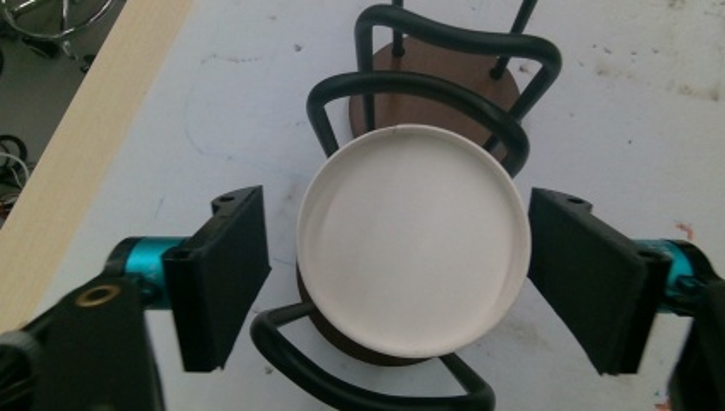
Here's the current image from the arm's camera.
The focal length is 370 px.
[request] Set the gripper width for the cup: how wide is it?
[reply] Approx. 4.6 cm
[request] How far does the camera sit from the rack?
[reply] Approx. 9.0 cm
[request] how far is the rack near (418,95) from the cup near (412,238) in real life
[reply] Approx. 3.6 cm
